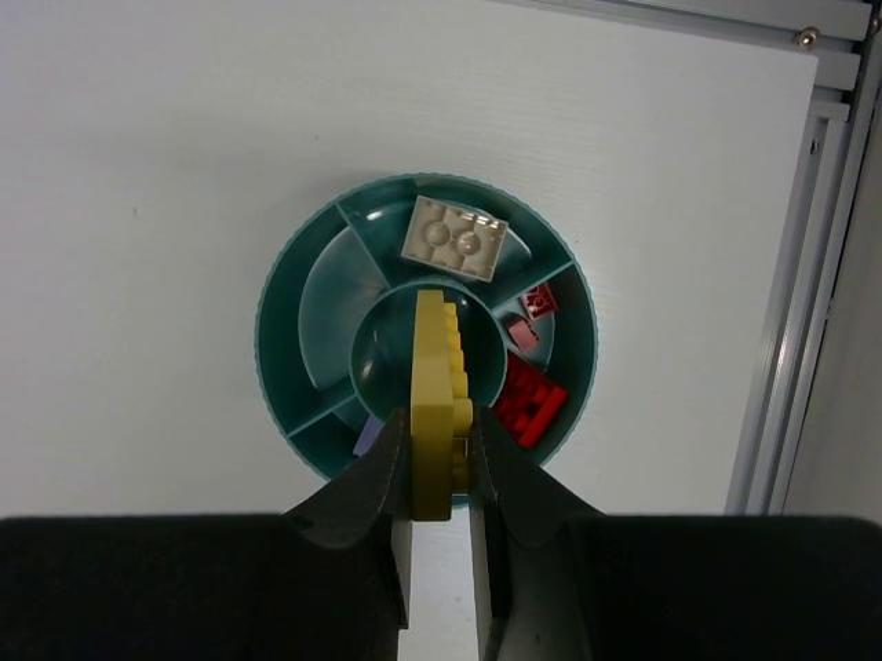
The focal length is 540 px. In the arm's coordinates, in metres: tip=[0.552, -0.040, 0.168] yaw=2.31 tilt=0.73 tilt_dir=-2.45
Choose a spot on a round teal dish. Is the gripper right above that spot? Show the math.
Round teal dish: at (335, 313)
Spot straight below the gripper: (440, 415)
Error right in the image ≈ -0.053 m
Error up in the image ≈ 0.016 m
Image right, in the arm's axes = (cos(yaw), sin(yaw)) = (cos(2.31), sin(2.31)) = (-0.674, 0.739)
Image up, in the arm's axes = (-sin(yaw), cos(yaw)) = (-0.739, -0.674)
Move = error right * image right + error up * image up = -0.053 * (-0.674, 0.739) + 0.016 * (-0.739, -0.674) = (0.024, -0.050) m
New position = tip + move = (0.552, -0.040) + (0.024, -0.050) = (0.576, -0.090) m
Length of the move = sqrt(0.024^2 + (-0.050)^2) = 0.055 m
Lined up (within 0.02 m)? 0.055 >= 0.02, so no
